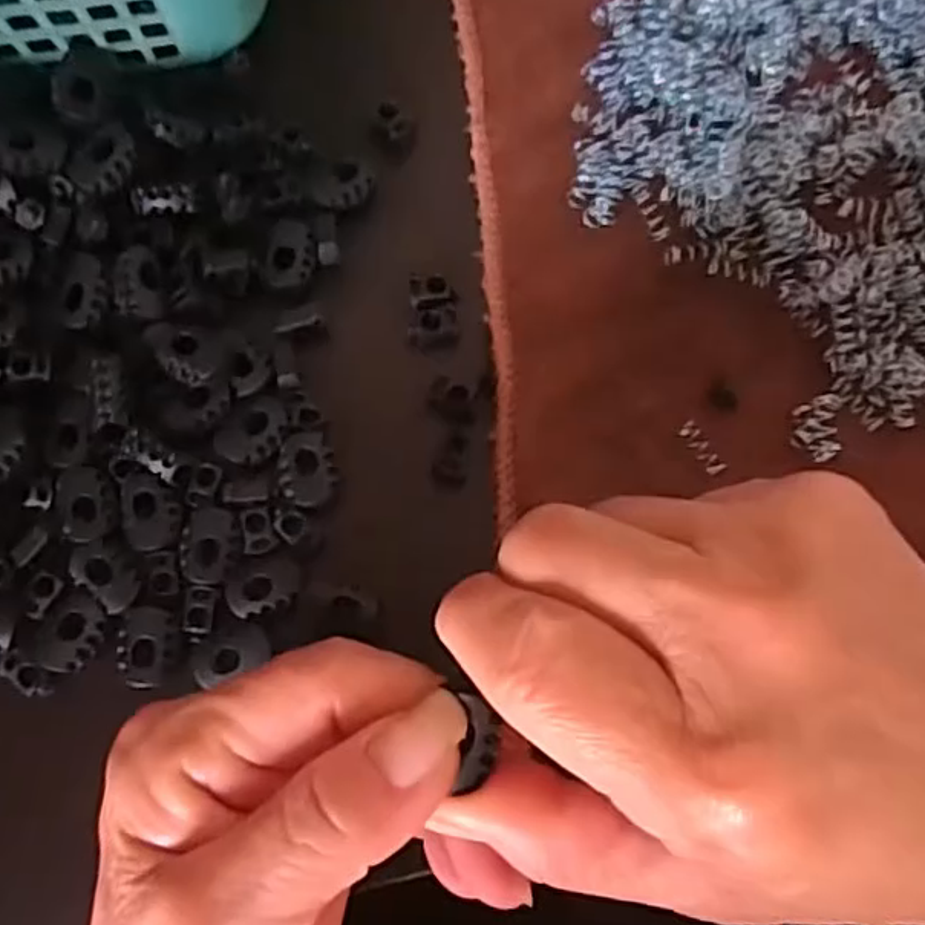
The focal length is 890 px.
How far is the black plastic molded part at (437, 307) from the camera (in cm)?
26.8
